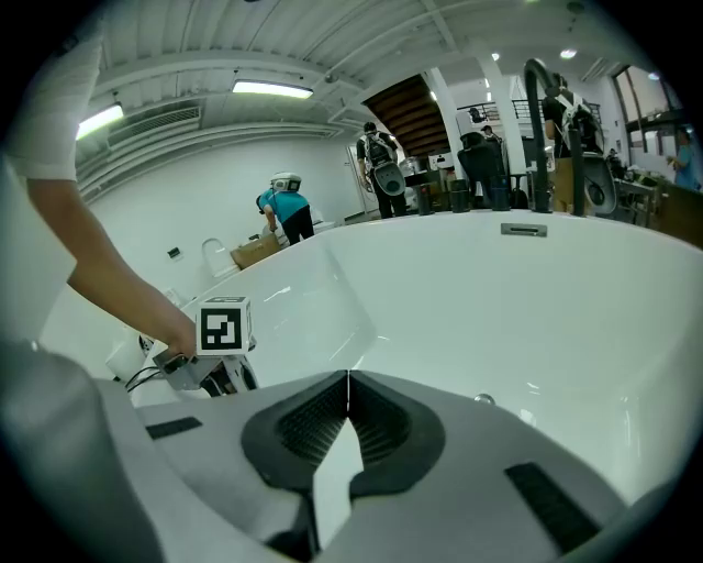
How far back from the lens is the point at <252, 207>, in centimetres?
243.9
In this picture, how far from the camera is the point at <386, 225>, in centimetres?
51.1
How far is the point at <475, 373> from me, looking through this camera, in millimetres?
414
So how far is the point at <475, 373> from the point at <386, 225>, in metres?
0.547
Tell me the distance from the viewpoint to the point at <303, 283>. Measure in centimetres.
64.3
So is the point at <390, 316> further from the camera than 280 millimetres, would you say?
Yes.
